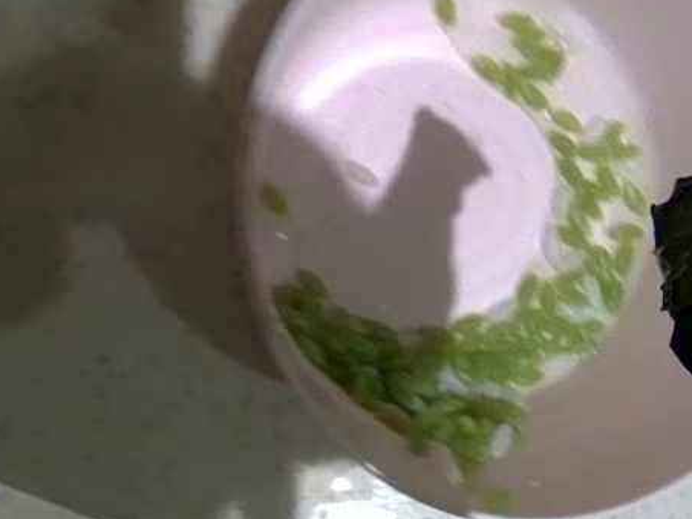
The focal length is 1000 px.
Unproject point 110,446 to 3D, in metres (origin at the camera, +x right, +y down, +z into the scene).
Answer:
(-0.055, 0.044, 0.226)

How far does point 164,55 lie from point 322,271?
2.48 inches

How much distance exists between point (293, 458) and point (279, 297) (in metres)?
0.04

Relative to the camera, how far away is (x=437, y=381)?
0.24 metres

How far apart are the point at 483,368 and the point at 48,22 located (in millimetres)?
132

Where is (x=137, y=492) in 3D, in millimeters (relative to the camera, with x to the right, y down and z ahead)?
(-49, 55, 229)

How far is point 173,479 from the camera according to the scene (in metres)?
0.23

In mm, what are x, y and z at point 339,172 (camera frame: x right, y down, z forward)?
(-2, -21, 244)

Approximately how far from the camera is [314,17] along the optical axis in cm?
23.5

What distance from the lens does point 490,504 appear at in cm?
21.8

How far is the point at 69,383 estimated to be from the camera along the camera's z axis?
222 millimetres

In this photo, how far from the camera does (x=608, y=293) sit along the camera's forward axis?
0.853 feet

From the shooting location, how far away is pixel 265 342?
23.6 cm

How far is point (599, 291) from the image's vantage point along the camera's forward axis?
0.854 ft

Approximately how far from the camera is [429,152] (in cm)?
25.2
